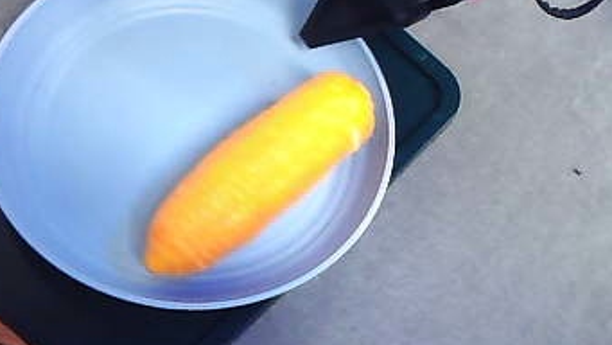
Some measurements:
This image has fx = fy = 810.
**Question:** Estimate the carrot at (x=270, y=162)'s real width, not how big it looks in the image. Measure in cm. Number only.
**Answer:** 5

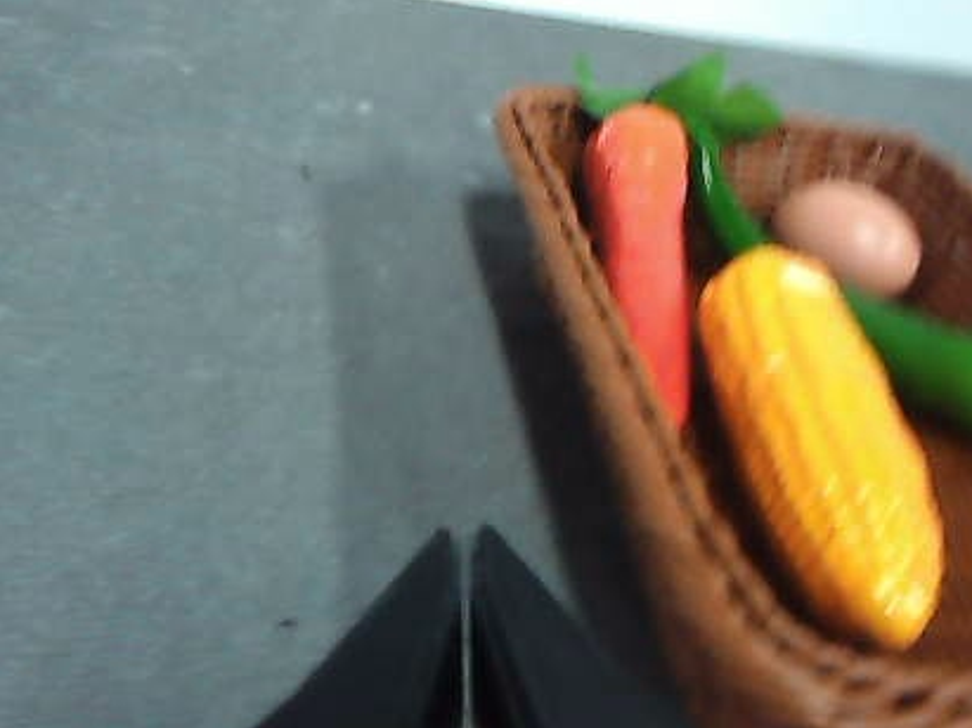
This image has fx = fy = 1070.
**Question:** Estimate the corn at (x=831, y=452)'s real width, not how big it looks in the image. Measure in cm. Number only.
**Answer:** 5

